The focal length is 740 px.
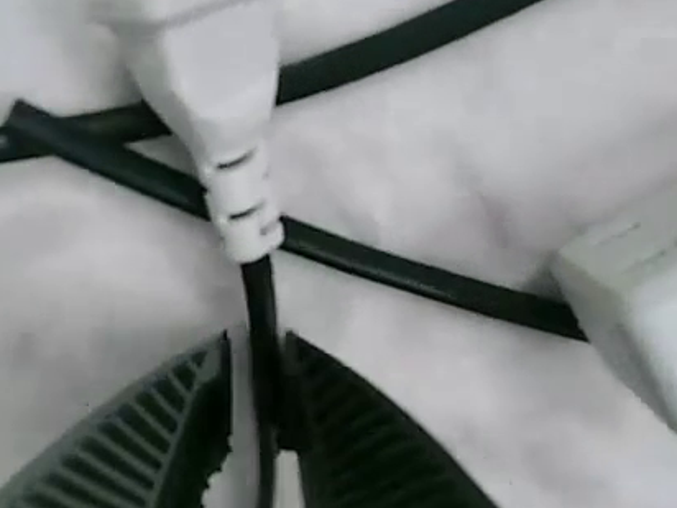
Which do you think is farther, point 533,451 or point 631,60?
point 533,451

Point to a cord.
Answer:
(260, 296)

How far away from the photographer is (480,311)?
0.119m

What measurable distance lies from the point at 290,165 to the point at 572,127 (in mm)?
42

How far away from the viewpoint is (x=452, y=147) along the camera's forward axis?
0.365ft

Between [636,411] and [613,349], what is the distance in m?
0.035

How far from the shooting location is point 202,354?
11.6 centimetres

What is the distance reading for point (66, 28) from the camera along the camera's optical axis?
0.101m

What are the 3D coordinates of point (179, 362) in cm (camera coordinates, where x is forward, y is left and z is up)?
(11.1, 2.4, -1.6)

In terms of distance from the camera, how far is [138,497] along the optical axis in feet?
0.299

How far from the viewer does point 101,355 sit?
0.401 feet

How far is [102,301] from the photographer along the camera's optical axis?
0.118 metres

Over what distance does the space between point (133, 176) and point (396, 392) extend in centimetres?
5.8

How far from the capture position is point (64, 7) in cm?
10.0

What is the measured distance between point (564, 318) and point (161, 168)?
6.6cm

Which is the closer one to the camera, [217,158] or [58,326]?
[217,158]

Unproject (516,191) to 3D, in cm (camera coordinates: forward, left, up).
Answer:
(11.4, -2.7, 0.9)
